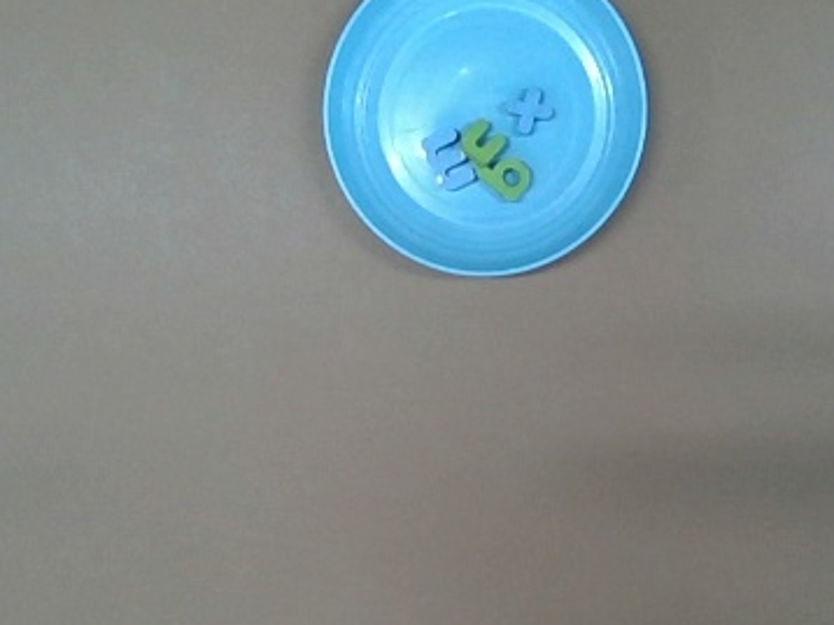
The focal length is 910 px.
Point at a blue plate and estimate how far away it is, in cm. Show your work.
Position in the image: (483, 80)
Opposite edges: (324, 109), (646, 109)
Apparent size = 646 - 324 = 322 px
Real size ≈ 19.8 cm
Distance = focal length · real size / apparent size = 910 · 19.8 / 322 = 56.0 cm
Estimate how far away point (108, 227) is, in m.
0.596
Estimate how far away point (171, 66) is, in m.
0.580
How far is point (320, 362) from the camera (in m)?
0.605
